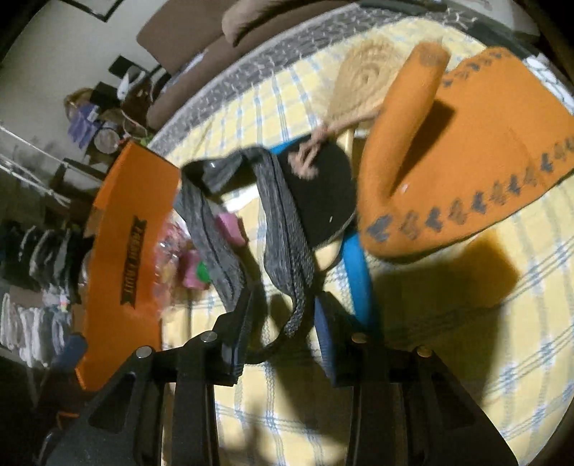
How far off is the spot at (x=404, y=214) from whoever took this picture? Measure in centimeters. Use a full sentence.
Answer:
From where the picture was taken, the spot at (x=404, y=214) is about 9.1 cm away.
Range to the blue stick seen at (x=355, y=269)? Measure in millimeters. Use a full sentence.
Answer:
From the viewpoint of this photo, the blue stick seen at (x=355, y=269) is 121 mm away.
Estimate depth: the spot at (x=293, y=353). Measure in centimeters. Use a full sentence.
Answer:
The distance from the camera to the spot at (x=293, y=353) is 12.7 cm.
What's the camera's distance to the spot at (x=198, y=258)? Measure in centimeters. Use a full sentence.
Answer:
Looking through the camera, the spot at (x=198, y=258) is about 17.5 cm away.
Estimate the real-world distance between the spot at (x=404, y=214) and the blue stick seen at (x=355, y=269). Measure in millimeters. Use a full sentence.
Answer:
The spot at (x=404, y=214) and the blue stick seen at (x=355, y=269) sit about 44 mm from each other.
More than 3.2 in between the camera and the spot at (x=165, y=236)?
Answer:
Yep.
